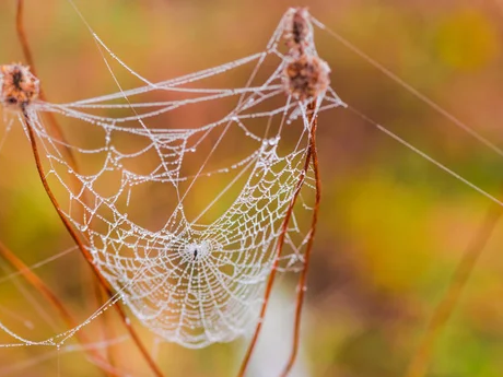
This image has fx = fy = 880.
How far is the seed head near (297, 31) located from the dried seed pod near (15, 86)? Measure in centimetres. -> roughly 8 cm
